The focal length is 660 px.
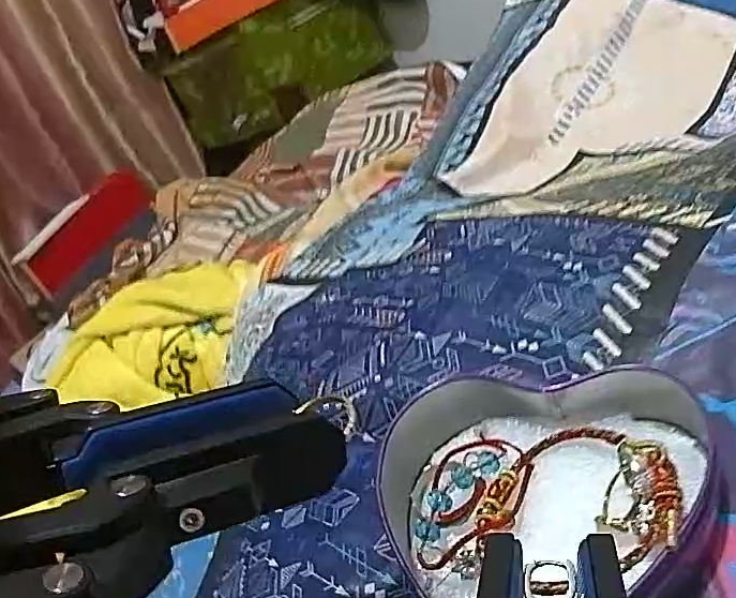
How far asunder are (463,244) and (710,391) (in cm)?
14.0

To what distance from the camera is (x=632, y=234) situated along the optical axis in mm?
260

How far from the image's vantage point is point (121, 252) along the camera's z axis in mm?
983

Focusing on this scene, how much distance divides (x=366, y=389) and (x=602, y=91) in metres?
0.382

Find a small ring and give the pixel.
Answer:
(554, 581)

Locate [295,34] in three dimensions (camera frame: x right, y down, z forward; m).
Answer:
(-0.206, -0.648, 1.545)

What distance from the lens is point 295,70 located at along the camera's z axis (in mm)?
1564

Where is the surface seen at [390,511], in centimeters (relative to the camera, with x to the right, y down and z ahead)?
(0.5, 6.2, 18.7)

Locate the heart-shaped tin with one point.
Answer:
(549, 425)

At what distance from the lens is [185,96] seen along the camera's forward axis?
1734 millimetres

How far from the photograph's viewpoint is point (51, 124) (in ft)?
5.544

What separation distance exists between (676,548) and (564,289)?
0.126 metres

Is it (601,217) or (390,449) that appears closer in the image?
(390,449)

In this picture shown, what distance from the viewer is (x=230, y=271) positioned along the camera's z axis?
571mm

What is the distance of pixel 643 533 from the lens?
14.8 centimetres

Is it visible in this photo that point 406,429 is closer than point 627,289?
Yes

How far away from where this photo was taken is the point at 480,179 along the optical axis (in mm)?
474

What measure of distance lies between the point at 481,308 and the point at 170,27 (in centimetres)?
144.3

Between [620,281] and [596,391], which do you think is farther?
[620,281]
